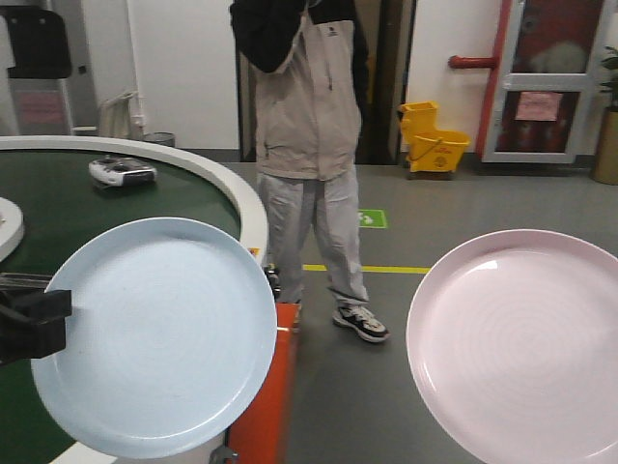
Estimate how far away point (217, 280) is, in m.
0.41
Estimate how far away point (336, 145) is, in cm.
162.6
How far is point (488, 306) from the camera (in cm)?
39.2
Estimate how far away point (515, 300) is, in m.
0.39
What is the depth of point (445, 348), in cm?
38.7
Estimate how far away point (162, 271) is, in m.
0.41
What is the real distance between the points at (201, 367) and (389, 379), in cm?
154.7
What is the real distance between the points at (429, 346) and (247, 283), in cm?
16.1
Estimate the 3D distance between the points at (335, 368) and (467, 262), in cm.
151.7
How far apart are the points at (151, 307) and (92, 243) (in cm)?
7.2
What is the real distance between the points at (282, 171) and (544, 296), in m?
1.34
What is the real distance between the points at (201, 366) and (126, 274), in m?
0.10
